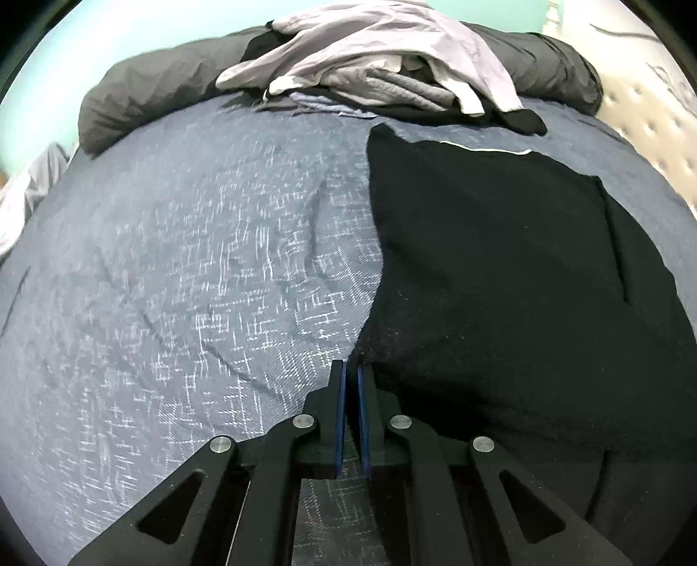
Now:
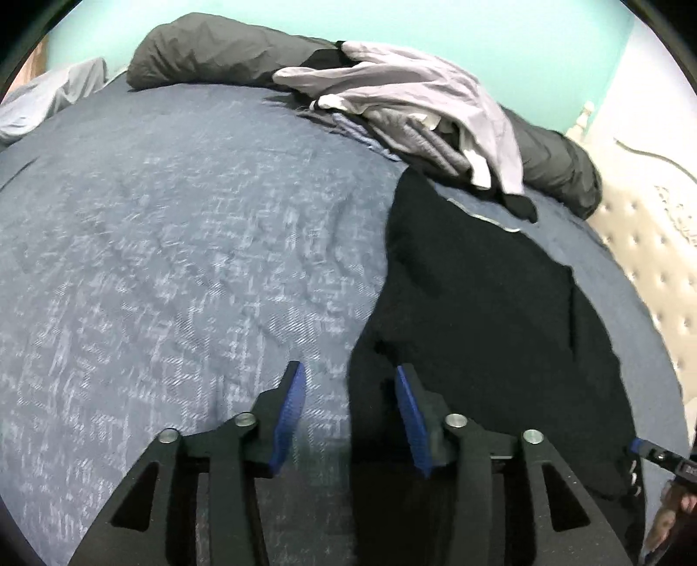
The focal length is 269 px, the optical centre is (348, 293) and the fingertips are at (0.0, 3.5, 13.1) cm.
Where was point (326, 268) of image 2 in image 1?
[310, 288]
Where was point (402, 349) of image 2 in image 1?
[409, 359]
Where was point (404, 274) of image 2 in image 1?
[399, 263]
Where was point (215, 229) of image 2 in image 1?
[191, 285]
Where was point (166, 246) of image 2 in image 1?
[152, 321]
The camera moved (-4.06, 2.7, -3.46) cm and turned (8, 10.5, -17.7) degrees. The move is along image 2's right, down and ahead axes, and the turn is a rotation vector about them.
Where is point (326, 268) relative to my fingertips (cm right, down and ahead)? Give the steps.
In image 1: (310, 288)
Lens distortion: small
Without the rotation = (310, 288) rotated by (-8, -10.5, 17.7) degrees = (256, 306)
Shift in x = 256 - 326 = -70 px
Pixels from centre = 256 - 348 = -92 px
Depth = (focal length * move right - pixels from centre * move ahead) / shift = (269 * (-4.06) - (-92) * (-3.46)) / (-70) = (-1092.14 - 318.32) / (-70) = -1410.46 / (-70) = 20.1 cm
Right of the camera = (x - centre x) * depth / focal length = (326 - 348) * 20.1 / 269 = -1.6 cm
Down from the camera = (y - centre y) * depth / focal length = (268 - 293) * 20.1 / 269 = -1.9 cm
Offset = (right, down, depth) - fingertips = (-1.6, -1.9, 20.1) - (0.0, 3.5, 13.1) = (-1.6, -5.4, 7.0) cm
Between the fingers? no
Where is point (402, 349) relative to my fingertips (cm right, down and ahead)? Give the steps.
In image 1: (409, 359)
Lens distortion: small
Without the rotation = (409, 359) rotated by (-8, -10.5, 17.7) degrees = (332, 407)
Shift in x = 332 - 402 = -70 px
Pixels from centre = 332 - 348 = -16 px
Depth = (focal length * move right - pixels from centre * move ahead) / shift = (269 * (-4.06) - (-16) * (-3.46)) / (-70) = (-1092.14 - 55.36) / (-70) = -1147.5 / (-70) = 16.4 cm
Right of the camera ~ 3.4 cm
Down from the camera ~ 3.6 cm
Offset = (right, down, depth) - fingertips = (3.4, 3.6, 16.4) - (0.0, 3.5, 13.1) = (3.4, 0.1, 3.3) cm
Between the fingers? no
